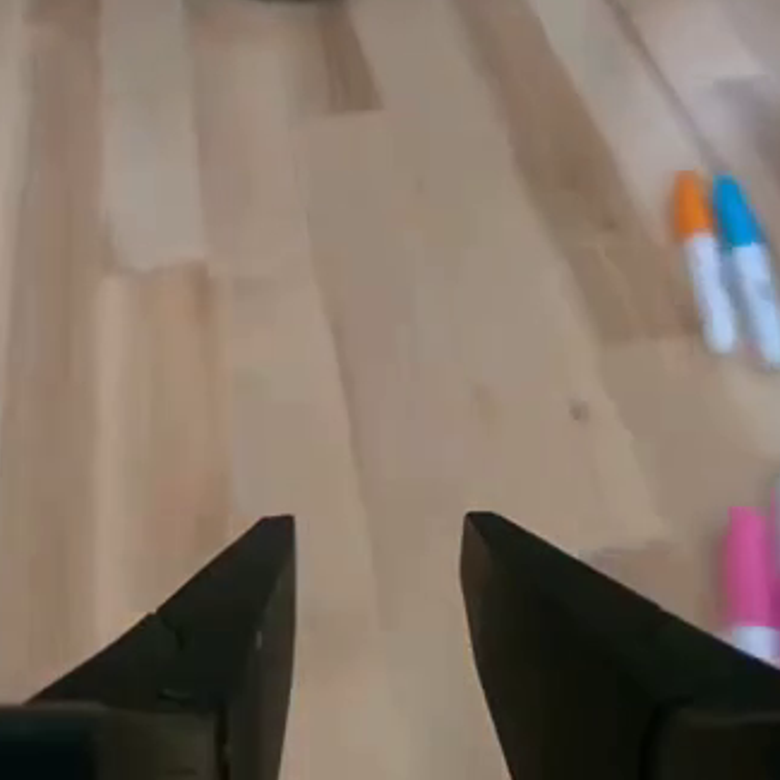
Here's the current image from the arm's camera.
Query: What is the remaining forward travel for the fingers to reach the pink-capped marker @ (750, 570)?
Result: About 99 millimeters, forward only.
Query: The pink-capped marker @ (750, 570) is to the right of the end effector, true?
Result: Yes.
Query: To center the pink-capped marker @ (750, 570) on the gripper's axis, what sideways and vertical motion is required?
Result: Move 115 millimeters right and 62 millimeters down.
